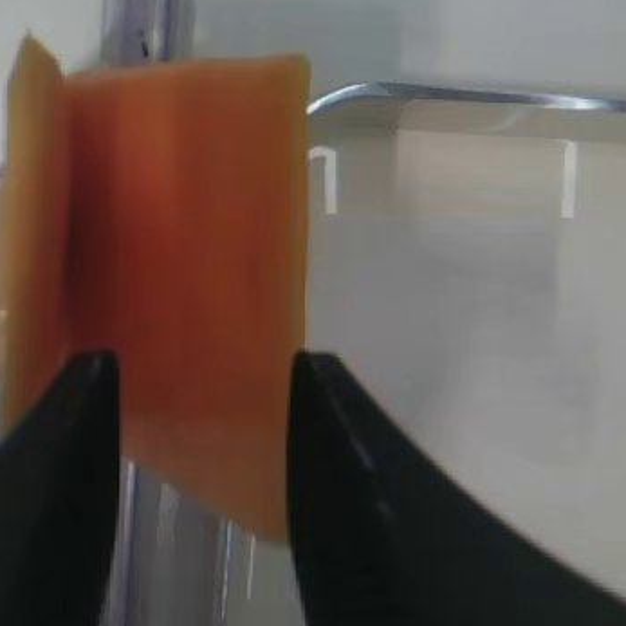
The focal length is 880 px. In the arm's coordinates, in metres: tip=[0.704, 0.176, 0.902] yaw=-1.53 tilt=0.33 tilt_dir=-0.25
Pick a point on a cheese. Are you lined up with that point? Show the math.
Cheese: at (195, 260)
Spot straight below the gripper: (182, 322)
Gap right in the image ≈ 0.002 m
Gap up in the image ≈ 0.011 m
Image right, in the arm's axes = (cos(yaw), sin(yaw)) = (cos(-1.53), sin(-1.53)) = (0.041, -0.999)
Image up, in the arm's axes = (-sin(yaw), cos(yaw)) = (0.999, 0.041)
Move = gap right × image right + gap up × image up = 0.002 × (0.041, -0.999) + 0.011 × (0.999, 0.041) = (0.011, -0.002) m
Target = tip + move = (0.704, 0.176) + (0.011, -0.002) = (0.715, 0.174) m
Length of the move = √(0.011² + (-0.002)²) = 0.011 m
Lined up (within 0.02 m)? 0.011 < 0.02, so yes
